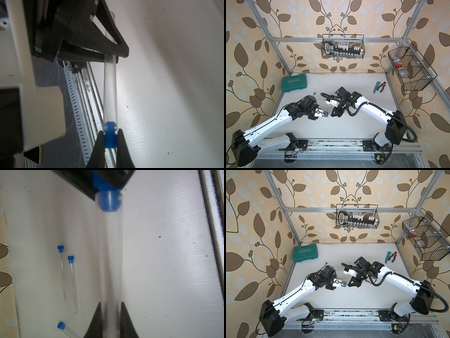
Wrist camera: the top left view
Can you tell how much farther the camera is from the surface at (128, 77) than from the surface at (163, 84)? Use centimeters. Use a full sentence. In this image, the surface at (128, 77) is behind the surface at (163, 84) by roughly 3.8 centimetres.
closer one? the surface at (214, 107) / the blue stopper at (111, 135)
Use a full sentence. Of the surface at (214, 107) and the blue stopper at (111, 135), the camera is closer to the blue stopper at (111, 135).
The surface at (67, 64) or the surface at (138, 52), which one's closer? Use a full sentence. The surface at (138, 52) and the surface at (67, 64) differ in depth, and the closer of them is the surface at (138, 52).
